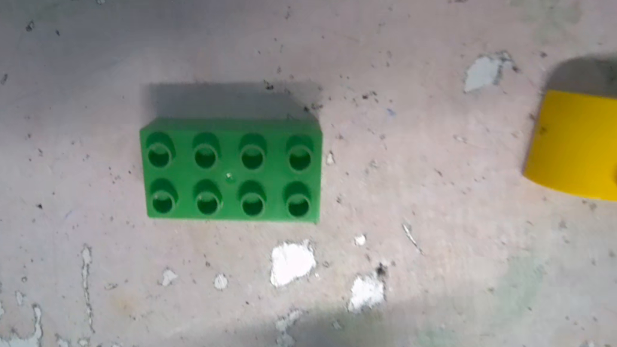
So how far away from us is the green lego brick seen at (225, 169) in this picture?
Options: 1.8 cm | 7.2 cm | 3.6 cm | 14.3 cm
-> 14.3 cm
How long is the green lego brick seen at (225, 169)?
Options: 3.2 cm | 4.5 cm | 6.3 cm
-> 6.3 cm
